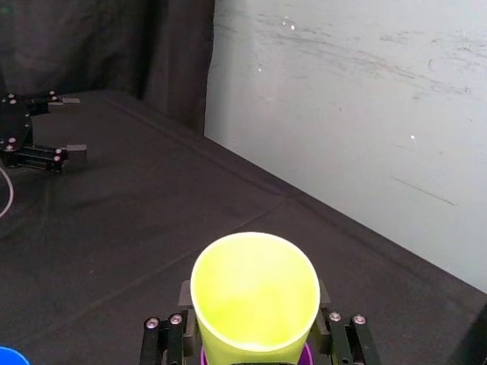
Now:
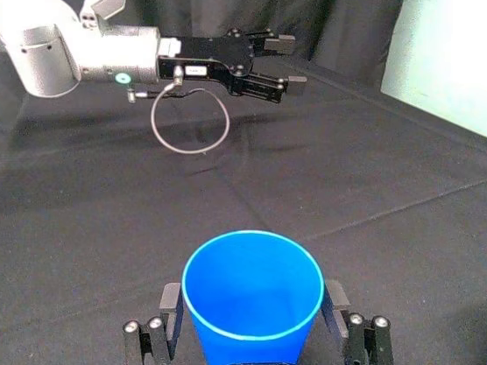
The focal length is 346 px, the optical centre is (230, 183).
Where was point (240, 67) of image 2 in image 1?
[11, 141]
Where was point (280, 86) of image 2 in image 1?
[57, 157]
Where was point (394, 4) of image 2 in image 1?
[207, 46]
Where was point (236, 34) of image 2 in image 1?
[12, 100]
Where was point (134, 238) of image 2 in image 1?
out of view
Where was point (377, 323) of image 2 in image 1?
on the gripper
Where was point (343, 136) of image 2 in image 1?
[149, 183]
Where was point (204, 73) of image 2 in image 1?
out of view
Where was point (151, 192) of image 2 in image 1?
out of view
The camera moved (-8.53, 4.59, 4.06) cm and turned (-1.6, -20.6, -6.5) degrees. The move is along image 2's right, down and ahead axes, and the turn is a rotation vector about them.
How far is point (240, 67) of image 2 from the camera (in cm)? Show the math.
Same point in image 1: (11, 141)
Lens distortion: small
With the camera's turn undone = (11, 141) rotated by (1.6, 20.6, 6.5) degrees = (163, 123)
Parallax in x = 163 − 240 = -77 px
Pixels from centre = 163 − 230 = -67 px
Depth = (focal length × move right − pixels from centre × move ahead) / parallax = (346 × (-8.53) − (-67) × 4.06) / (-77) = (-2951.38 − (-272.02)) / (-77) = -2679.36 / (-77) = 34.8 cm
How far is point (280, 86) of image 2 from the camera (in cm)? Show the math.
Same point in image 1: (57, 157)
Lens distortion: small
With the camera's turn undone = (57, 157) rotated by (1.6, 20.6, 6.5) degrees = (197, 139)
Parallax in x = 197 − 280 = -83 px
Pixels from centre = 197 − 230 = -33 px
Depth = (focal length × move right − pixels from centre × move ahead) / parallax = (346 × (-8.53) − (-33) × 4.06) / (-83) = (-2951.38 − (-133.98)) / (-83) = -2817.4 / (-83) = 33.9 cm
